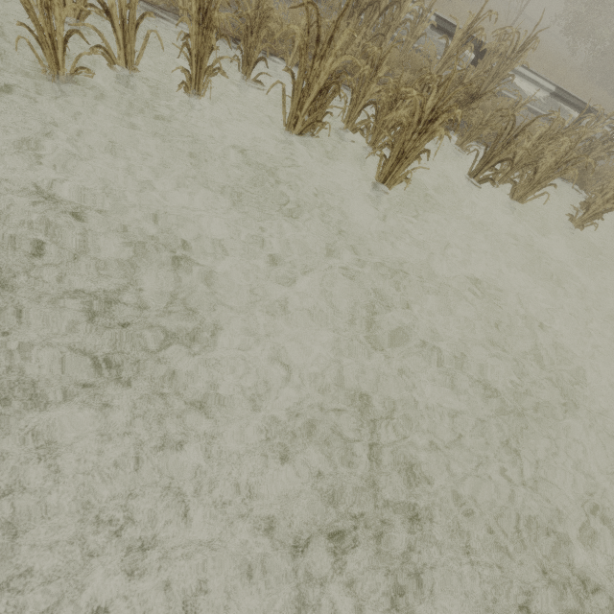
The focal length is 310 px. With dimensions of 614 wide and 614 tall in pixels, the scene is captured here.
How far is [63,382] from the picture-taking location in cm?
233

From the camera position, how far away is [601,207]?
6.84 meters

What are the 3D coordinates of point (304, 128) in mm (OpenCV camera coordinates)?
(-37, -2727, 4680)

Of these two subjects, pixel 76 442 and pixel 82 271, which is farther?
pixel 82 271

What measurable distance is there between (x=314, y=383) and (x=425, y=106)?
3.74 m

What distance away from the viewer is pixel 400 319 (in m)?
4.04

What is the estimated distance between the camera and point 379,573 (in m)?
2.47

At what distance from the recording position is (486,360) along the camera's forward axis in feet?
14.0

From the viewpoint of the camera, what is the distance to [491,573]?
2803 mm

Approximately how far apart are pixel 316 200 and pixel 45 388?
3.85 meters

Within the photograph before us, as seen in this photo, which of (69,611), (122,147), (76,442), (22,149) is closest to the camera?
(69,611)

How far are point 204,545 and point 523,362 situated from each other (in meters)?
4.66

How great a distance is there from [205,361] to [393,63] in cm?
712

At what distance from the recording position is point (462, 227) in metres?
5.94

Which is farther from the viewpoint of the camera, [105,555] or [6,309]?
[6,309]

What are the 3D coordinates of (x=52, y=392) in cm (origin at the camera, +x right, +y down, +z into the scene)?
(-189, 64, 227)

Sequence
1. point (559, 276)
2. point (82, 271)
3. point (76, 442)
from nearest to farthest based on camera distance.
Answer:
point (76, 442) < point (82, 271) < point (559, 276)

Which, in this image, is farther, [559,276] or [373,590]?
[559,276]

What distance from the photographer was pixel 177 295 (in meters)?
3.05

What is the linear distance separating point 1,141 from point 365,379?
14.9ft

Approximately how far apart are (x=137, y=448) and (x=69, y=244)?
200cm

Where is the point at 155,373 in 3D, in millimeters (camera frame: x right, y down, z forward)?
(-1284, 567, 2609)

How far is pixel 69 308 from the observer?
8.56ft
